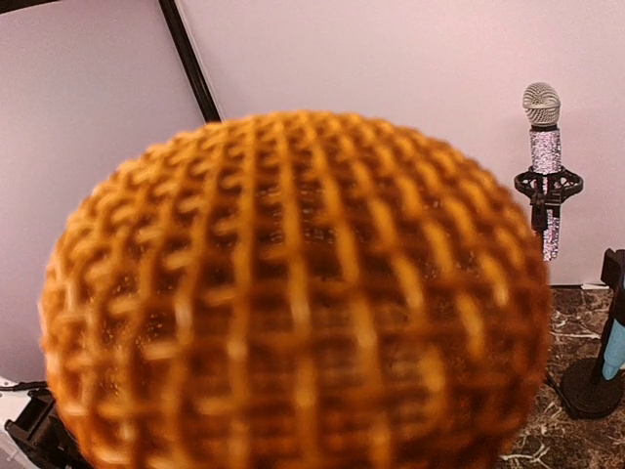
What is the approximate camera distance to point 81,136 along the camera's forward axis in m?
0.58

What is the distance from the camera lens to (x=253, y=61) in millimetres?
701

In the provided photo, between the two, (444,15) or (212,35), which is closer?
(444,15)

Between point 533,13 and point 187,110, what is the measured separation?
0.80 meters

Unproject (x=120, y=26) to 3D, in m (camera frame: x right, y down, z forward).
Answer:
(-0.445, -0.507, 0.622)

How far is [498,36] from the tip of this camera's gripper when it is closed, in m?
0.60

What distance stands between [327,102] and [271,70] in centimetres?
15.5

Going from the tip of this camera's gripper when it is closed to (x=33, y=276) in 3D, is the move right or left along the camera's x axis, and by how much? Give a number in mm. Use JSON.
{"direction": "left", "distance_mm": 519}

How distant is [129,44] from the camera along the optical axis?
649 mm

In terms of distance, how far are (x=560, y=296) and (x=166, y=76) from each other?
1035 mm

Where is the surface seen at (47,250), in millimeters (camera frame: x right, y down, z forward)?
(-500, 30, 522)

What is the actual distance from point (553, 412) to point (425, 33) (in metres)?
0.65

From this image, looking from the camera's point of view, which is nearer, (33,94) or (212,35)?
(33,94)

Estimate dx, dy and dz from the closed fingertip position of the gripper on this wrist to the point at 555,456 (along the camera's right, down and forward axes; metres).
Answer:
(0.335, 0.243, 0.195)

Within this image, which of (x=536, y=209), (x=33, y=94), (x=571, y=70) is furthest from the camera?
(x=33, y=94)

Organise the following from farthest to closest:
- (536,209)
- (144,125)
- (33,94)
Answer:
(144,125) > (33,94) > (536,209)

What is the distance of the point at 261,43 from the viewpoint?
2.184 ft

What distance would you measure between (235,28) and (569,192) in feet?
2.43

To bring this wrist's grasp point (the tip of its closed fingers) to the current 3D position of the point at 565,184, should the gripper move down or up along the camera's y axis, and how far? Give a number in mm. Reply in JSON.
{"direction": "up", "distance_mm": 115}

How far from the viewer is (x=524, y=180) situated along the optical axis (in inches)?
14.68

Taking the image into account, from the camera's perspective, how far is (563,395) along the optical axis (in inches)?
13.78

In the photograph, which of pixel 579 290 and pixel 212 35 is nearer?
pixel 579 290

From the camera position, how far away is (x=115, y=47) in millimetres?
620

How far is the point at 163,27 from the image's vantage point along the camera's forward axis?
0.72m

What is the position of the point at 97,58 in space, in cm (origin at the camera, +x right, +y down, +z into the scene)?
(-46.8, -40.2, 58.7)

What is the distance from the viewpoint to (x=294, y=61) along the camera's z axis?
652mm

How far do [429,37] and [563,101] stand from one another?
26.1 centimetres
